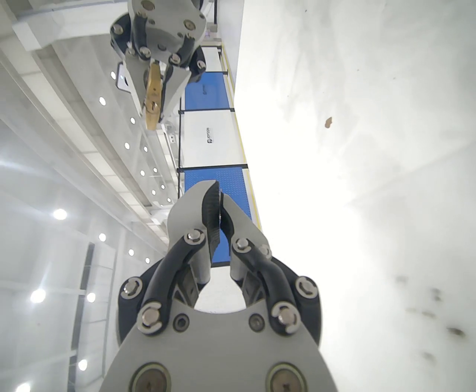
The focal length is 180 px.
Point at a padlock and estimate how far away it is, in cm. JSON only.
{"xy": [152, 97], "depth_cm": 13.7}
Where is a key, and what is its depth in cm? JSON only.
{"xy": [220, 199], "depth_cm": 12.4}
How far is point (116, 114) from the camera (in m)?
5.151
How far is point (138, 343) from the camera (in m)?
0.053
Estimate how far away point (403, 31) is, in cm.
11.5
